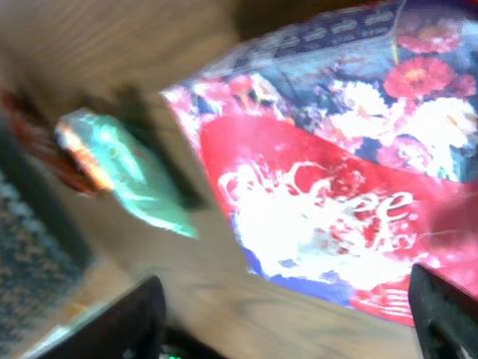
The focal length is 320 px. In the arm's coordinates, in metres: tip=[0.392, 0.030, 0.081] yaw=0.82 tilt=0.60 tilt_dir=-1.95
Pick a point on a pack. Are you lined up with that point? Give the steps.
Pack: at (380, 189)
Where the gripper would land if lowered straight down: (327, 228)
Gap right in the image ≈ 0.016 m
Gap up in the image ≈ 0.024 m
Image right, in the arm's axes = (cos(yaw), sin(yaw)) = (cos(0.82), sin(0.82)) = (0.682, 0.731)
Image up, in the arm's axes = (-sin(yaw), cos(yaw)) = (-0.731, 0.682)
Move = gap right * image right + gap up * image up = 0.016 * (0.682, 0.731) + 0.024 * (-0.731, 0.682) = (-0.007, 0.028) m
New position = tip + move = (0.392, 0.030) + (-0.007, 0.028) = (0.385, 0.058) m
Length of the move = sqrt((-0.007)^2 + 0.028^2) = 0.029 m
Lined up (within 0.02 m)? 0.029 >= 0.02, so no
